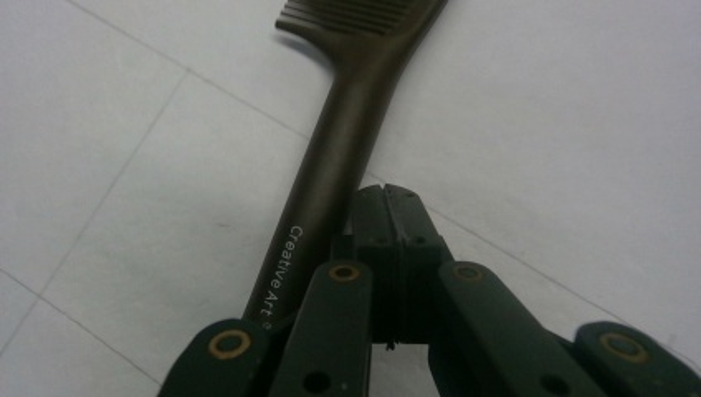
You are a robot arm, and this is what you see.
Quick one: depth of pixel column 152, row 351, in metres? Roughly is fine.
About 0.12 m
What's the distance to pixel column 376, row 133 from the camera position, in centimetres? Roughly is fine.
About 11 cm
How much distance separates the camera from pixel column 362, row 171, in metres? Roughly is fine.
About 0.10 m
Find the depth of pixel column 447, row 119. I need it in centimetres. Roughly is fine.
About 12 cm
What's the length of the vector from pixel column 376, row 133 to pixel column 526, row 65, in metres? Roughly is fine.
About 0.06 m
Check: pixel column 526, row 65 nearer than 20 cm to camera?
Yes
